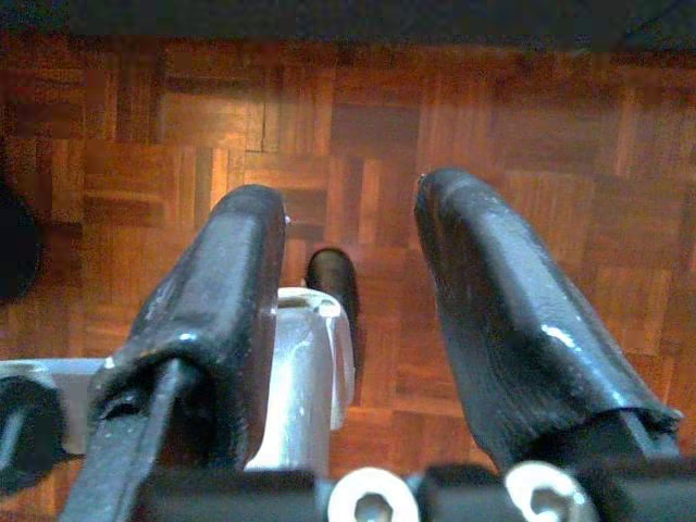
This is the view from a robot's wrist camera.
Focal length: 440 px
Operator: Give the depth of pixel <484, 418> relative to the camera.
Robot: Approx. 2.7 in.
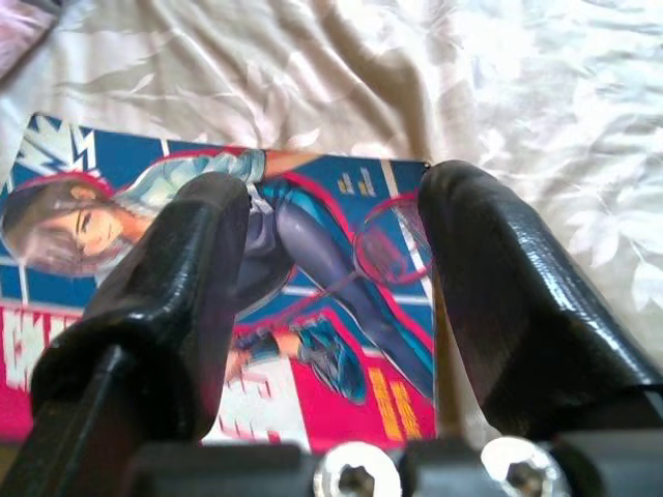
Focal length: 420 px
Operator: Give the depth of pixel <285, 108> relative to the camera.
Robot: Approx. 9.9 in.
